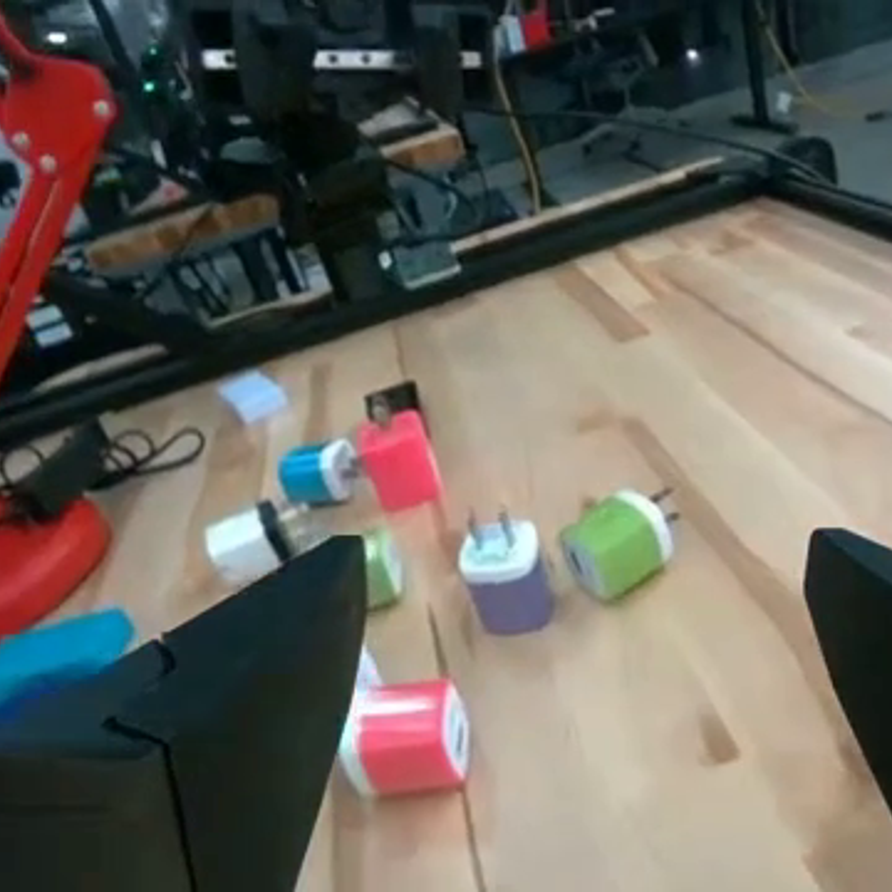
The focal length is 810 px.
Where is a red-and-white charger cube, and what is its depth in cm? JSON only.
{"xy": [405, 732], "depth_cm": 26.0}
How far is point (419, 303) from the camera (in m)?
0.687
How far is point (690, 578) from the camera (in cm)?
32.2
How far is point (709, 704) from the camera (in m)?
0.266
